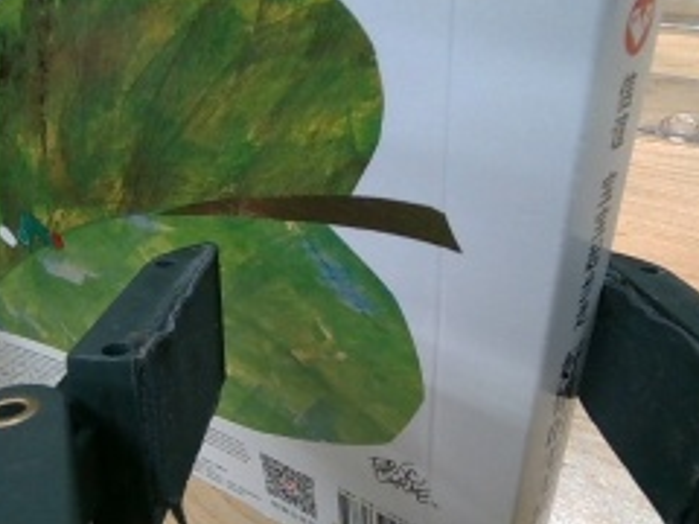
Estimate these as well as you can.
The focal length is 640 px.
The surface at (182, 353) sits 8 cm from the camera.
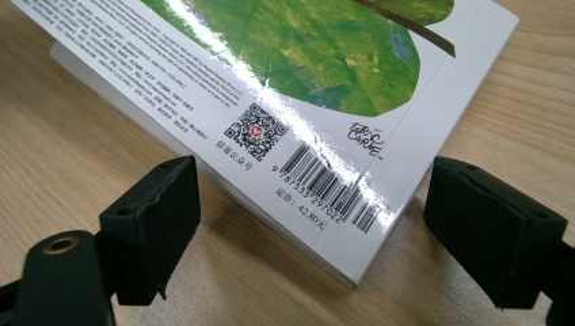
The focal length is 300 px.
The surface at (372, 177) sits 9 cm from the camera.
